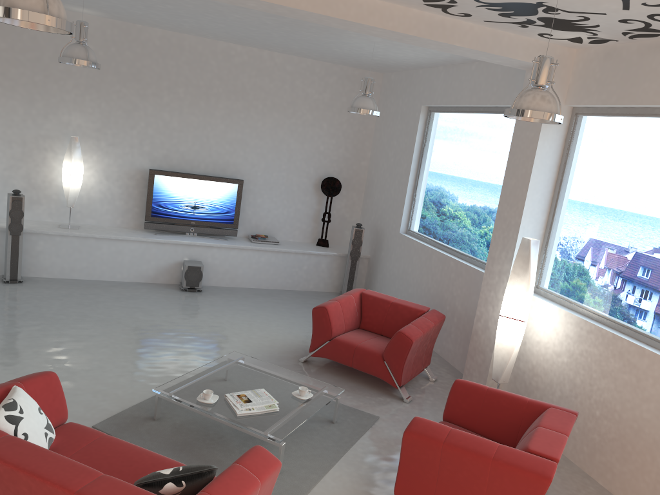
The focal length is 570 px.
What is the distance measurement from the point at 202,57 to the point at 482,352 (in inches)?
222

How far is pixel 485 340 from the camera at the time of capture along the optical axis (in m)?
5.83

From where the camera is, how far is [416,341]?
554cm

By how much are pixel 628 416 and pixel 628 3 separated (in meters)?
2.99

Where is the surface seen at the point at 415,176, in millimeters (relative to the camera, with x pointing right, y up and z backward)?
(1209, 1008, -8090)

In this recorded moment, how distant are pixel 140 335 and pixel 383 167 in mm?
4527

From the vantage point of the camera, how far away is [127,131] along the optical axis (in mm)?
8122

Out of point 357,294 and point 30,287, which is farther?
point 30,287

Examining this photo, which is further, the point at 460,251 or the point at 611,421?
the point at 460,251

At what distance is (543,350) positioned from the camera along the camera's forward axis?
209 inches

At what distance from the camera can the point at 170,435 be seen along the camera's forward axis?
4.35m

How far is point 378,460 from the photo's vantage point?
4458 millimetres

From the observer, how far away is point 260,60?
27.9ft

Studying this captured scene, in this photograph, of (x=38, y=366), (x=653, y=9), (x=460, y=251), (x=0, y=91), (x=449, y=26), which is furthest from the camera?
(x=0, y=91)

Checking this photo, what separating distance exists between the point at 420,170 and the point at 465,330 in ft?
8.33

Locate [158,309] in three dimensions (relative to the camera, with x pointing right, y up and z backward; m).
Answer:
(-2.12, -0.77, -7.08)

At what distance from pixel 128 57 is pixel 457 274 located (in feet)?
17.5

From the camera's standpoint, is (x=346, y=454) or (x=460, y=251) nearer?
(x=346, y=454)

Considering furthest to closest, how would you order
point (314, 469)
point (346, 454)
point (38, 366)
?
point (38, 366), point (346, 454), point (314, 469)

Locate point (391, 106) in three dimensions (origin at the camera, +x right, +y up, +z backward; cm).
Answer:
(95, 216, -878)

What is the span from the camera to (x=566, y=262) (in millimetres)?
5303

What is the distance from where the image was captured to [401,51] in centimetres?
675

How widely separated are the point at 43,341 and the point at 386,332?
3.50 meters
